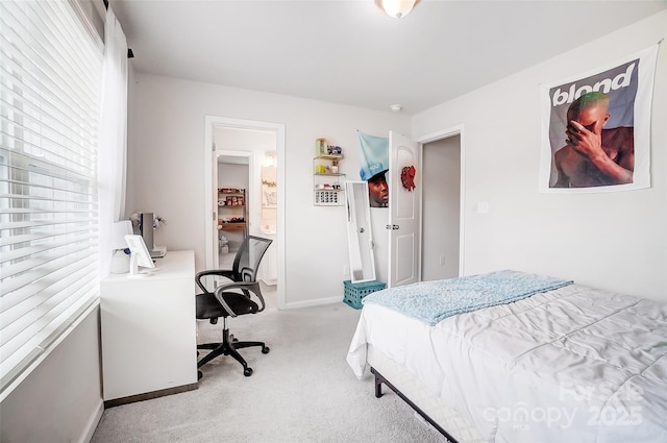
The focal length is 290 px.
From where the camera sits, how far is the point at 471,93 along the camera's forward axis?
3250mm

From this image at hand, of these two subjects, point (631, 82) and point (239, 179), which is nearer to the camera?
point (631, 82)

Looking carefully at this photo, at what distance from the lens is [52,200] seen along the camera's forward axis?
1.25 m

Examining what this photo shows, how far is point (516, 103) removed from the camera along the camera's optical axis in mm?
2801

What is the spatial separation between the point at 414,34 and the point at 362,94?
1.20 metres

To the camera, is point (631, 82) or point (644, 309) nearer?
point (644, 309)

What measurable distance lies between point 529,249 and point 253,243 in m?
2.49

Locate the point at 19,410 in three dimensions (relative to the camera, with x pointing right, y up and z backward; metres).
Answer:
(-1.01, -0.61, -0.94)

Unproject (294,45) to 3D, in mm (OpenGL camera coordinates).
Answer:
(-310, 1399, -2326)

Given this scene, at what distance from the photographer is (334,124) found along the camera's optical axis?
3664 mm

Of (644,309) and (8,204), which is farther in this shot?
(644,309)

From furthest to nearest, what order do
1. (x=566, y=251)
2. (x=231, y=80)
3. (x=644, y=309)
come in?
(x=231, y=80)
(x=566, y=251)
(x=644, y=309)

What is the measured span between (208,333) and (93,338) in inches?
48.8

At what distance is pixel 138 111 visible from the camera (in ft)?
9.17

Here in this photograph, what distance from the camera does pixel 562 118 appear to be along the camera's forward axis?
95.4 inches

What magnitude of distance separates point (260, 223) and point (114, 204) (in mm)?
2917

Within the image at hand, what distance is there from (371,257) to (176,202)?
2.37 m

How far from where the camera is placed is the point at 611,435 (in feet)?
2.74

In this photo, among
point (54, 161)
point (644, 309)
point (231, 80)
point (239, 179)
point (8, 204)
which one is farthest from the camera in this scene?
point (239, 179)

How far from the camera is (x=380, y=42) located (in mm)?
2275

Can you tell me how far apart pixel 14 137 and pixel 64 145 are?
461mm

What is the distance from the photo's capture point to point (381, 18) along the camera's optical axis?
1.99 metres

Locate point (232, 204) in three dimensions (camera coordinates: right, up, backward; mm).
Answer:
(-2446, 406, -7125)
